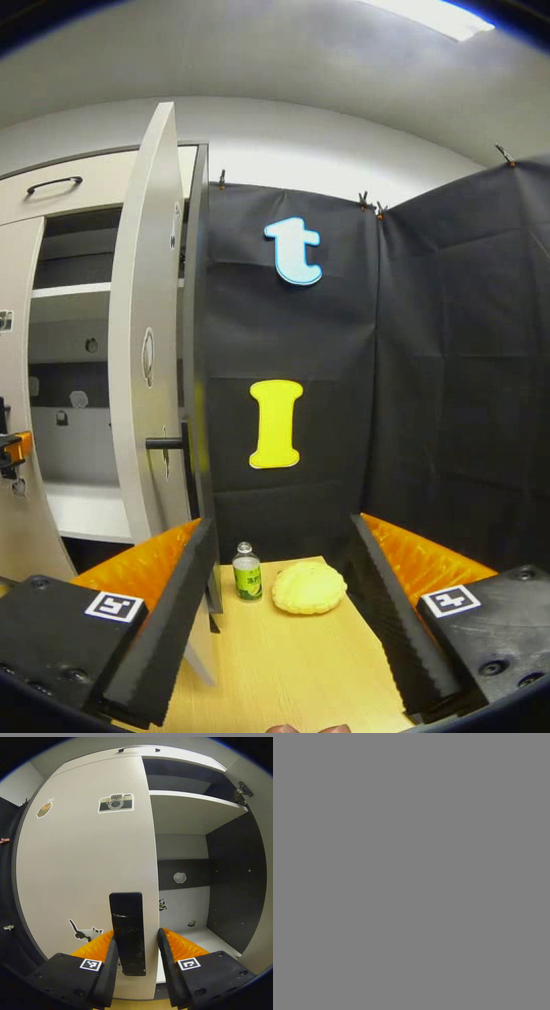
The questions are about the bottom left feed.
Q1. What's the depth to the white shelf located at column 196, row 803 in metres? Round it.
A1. about 0.20 meters

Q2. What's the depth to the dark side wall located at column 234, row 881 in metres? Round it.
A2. about 0.28 meters

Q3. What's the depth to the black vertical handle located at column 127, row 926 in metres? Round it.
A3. about 0.11 meters

